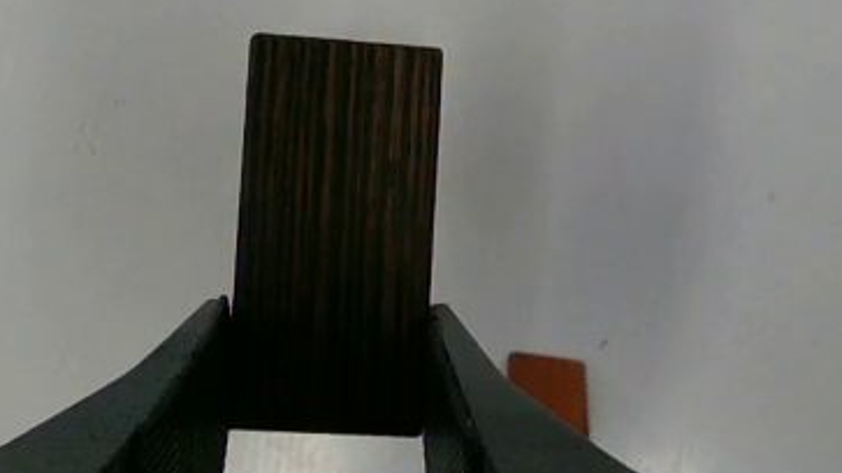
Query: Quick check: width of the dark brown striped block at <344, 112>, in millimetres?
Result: 29 mm.
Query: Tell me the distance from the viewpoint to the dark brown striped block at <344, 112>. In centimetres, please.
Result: 13.9 cm.
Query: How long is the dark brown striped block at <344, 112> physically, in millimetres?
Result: 59 mm.
